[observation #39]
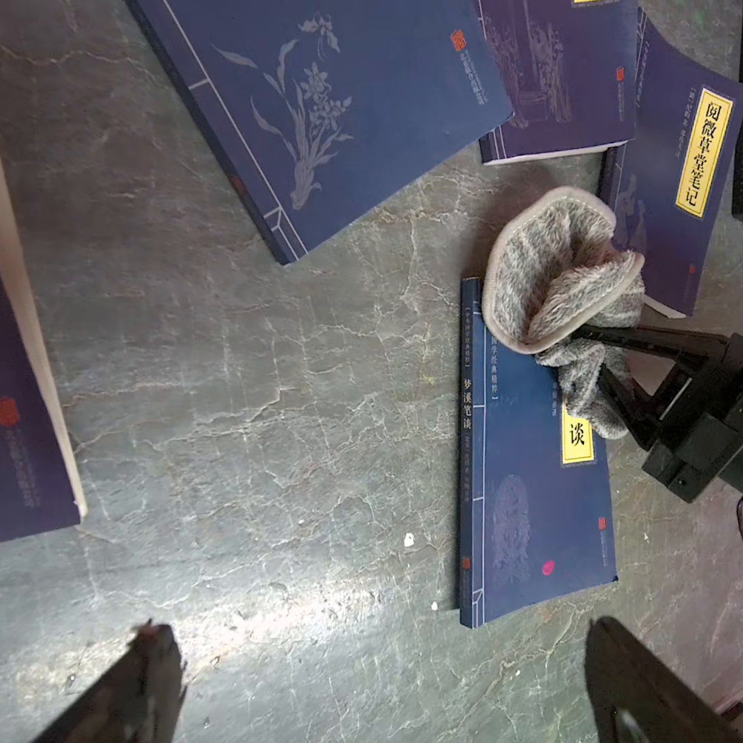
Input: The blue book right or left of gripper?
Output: right
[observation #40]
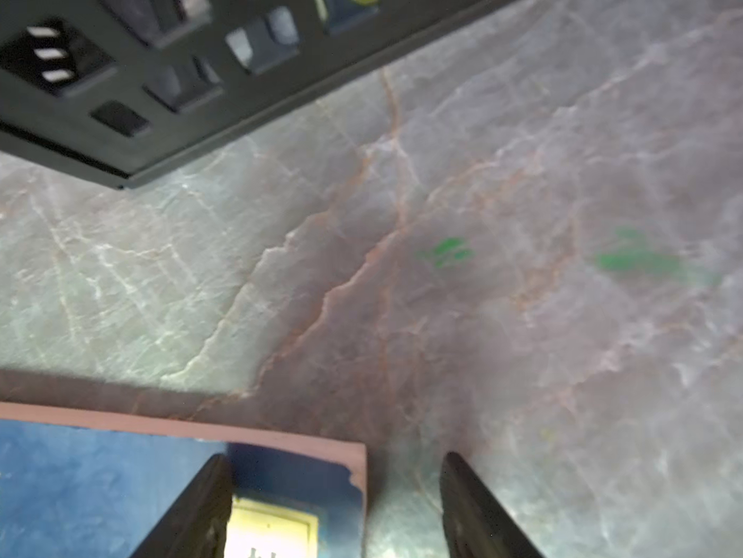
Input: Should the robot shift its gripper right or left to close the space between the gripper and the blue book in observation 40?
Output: left
